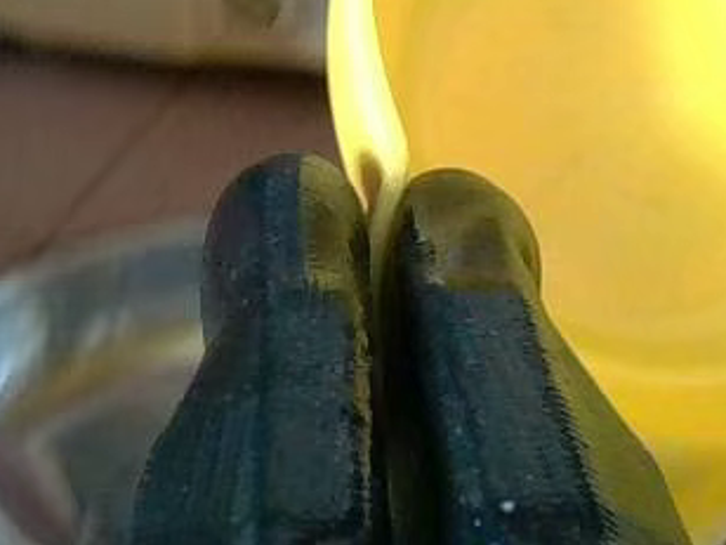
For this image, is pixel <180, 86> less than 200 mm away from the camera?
nope
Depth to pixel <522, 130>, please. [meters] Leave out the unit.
0.158
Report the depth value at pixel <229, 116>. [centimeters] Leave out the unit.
34.5
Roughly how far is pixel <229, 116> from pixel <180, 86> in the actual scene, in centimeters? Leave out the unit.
2.9
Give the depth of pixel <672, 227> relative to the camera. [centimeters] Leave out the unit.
15.9
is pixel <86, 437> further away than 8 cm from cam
yep
